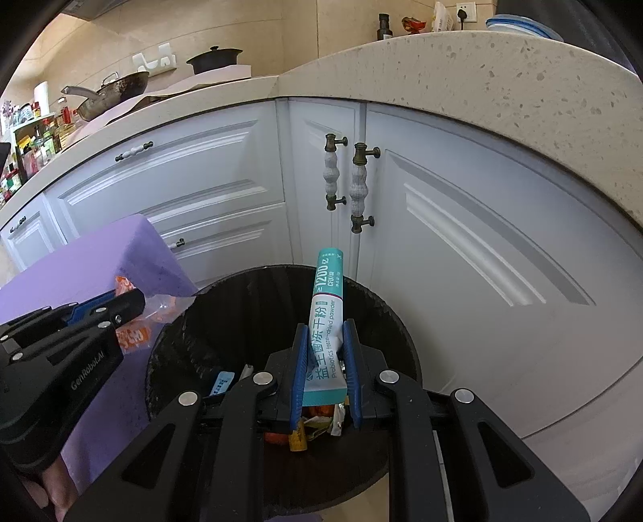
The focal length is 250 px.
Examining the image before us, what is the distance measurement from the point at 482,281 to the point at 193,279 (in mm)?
826

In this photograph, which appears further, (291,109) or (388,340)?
(291,109)

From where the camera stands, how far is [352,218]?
30.3 centimetres

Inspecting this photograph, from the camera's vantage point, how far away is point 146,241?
0.28 metres

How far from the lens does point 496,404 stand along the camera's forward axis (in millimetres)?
155

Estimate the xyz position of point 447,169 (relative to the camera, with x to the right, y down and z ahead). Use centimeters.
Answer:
(9.7, -8.0, 16.5)

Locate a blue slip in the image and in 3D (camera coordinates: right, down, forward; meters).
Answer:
[222, 382], at (-0.137, 0.150, 0.288)

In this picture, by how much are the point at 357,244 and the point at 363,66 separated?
0.850 feet

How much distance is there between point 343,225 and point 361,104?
202 millimetres

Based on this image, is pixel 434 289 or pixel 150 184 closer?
pixel 434 289

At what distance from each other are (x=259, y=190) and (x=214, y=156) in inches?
6.57

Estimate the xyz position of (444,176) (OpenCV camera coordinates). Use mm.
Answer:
(97, -76, 172)

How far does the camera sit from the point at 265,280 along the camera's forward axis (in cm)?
29.8

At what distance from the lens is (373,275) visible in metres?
0.35

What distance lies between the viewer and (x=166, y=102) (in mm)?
391

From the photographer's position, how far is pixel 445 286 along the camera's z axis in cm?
20.9

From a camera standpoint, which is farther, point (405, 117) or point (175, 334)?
point (175, 334)

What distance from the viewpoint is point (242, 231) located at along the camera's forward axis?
728mm

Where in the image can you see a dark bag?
(402, 321)
